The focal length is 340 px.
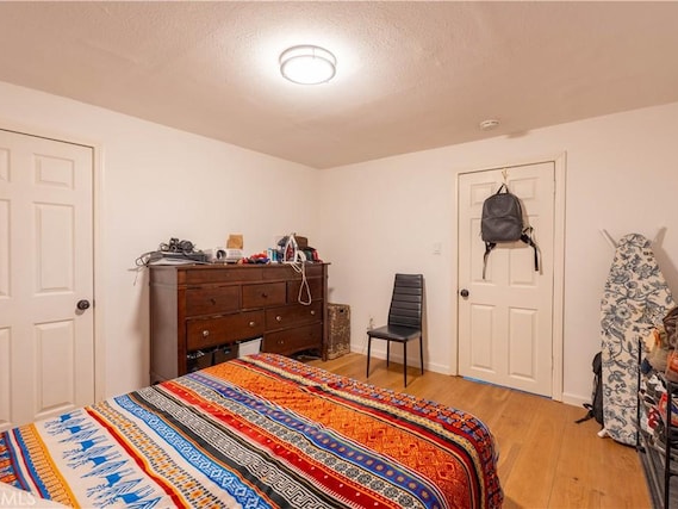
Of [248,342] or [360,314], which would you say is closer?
[248,342]

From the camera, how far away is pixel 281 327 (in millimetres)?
3427

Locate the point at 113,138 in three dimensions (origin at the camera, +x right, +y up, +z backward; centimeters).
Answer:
(-177, 91, -266)

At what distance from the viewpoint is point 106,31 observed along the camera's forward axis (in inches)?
65.4

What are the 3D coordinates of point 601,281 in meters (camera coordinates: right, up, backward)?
(2.07, -0.22, -2.78)

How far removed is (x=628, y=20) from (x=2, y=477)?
295cm

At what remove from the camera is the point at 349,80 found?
7.06 ft

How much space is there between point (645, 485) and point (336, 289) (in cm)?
320

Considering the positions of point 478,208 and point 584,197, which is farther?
point 478,208

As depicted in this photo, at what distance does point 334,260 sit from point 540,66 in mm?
3001

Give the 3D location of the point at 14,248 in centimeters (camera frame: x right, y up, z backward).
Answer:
(-215, 4, -223)

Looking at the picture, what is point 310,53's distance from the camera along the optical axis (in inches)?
71.1

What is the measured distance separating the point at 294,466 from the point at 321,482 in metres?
0.11

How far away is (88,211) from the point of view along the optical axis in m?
2.54

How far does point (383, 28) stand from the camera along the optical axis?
166 cm

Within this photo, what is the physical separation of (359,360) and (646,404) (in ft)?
8.62

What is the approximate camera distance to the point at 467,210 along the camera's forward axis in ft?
11.3

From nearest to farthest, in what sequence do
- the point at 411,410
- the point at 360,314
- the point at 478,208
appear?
the point at 411,410
the point at 478,208
the point at 360,314

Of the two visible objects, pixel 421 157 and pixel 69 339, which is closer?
pixel 69 339

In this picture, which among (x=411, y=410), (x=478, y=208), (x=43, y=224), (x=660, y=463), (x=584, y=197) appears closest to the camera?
(x=411, y=410)

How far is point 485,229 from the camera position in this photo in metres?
3.22

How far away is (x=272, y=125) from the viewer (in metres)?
2.96

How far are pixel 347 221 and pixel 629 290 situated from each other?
9.11 ft
